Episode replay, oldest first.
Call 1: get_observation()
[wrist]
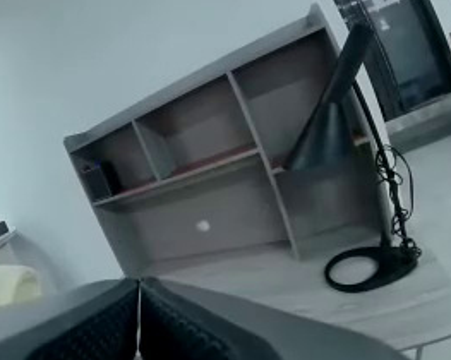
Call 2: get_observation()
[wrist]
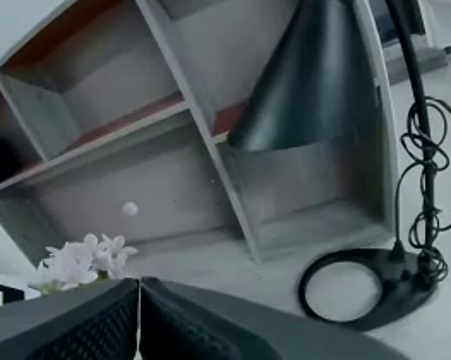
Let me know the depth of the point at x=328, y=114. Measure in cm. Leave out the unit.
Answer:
21.8
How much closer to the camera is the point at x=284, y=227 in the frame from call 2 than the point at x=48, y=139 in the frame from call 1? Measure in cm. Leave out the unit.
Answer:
42.5
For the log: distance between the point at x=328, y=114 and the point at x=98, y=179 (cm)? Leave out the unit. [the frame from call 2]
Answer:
55.5
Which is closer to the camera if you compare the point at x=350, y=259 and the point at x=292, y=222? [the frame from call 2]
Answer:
point at x=350, y=259
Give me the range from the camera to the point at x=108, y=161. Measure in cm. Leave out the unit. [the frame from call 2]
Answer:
56.8
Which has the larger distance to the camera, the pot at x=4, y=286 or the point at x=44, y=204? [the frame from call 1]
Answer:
point at x=44, y=204
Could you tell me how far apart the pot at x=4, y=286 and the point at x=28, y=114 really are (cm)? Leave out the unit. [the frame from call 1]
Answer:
114.6
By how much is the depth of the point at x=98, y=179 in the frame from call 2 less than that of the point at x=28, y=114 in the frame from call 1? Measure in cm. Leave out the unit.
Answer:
39.5
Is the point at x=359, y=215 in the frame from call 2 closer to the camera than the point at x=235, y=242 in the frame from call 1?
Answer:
yes
